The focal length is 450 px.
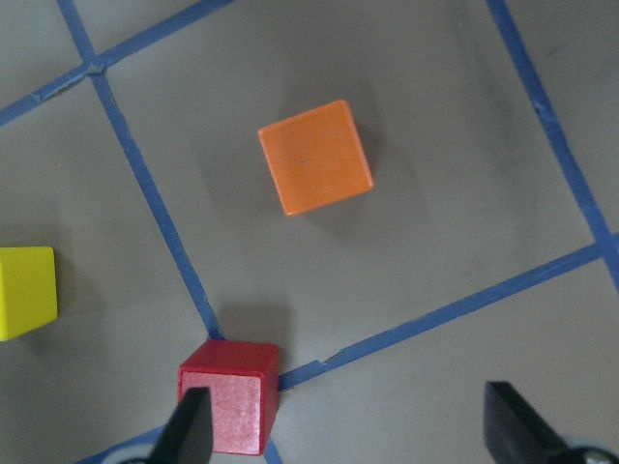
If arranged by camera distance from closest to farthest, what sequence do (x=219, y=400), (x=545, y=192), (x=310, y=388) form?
1. (x=219, y=400)
2. (x=545, y=192)
3. (x=310, y=388)

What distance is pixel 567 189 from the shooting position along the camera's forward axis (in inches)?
10.54

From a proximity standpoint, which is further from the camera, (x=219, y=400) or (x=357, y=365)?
(x=357, y=365)

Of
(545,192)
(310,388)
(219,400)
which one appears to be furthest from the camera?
(310,388)

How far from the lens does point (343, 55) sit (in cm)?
27.3

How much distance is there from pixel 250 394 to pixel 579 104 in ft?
0.828

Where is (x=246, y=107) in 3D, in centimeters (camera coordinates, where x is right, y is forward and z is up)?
(-4.1, 28.0, 7.7)

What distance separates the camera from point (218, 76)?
280 millimetres

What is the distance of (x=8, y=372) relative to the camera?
1.017ft

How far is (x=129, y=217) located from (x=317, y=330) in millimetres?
143

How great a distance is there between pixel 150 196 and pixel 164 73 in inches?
3.07

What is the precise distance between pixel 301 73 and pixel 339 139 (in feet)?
0.236

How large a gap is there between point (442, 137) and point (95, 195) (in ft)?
0.734

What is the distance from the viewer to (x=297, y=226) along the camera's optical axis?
0.284 meters

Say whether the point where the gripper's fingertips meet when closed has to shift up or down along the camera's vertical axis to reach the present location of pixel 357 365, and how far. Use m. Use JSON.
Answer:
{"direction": "down", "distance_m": 0.028}

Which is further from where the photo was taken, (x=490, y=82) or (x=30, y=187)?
(x=30, y=187)

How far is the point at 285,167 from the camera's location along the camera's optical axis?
23.1 centimetres

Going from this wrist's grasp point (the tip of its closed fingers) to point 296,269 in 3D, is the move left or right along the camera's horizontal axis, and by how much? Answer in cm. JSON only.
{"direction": "left", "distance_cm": 2.1}

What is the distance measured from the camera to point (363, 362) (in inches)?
11.31

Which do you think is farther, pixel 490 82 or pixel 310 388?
pixel 310 388

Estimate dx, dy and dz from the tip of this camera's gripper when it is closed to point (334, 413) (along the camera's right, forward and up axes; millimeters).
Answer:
(3, 132, -60)

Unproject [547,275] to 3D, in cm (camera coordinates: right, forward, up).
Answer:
(14.3, 27.3, -2.6)

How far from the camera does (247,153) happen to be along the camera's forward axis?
0.282m

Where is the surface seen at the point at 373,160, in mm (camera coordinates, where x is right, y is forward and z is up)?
(38, 276, 44)

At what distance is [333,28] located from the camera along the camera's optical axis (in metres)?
0.272

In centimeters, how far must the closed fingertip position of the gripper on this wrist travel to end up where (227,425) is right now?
11.6

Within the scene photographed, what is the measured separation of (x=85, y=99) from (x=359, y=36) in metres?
0.178
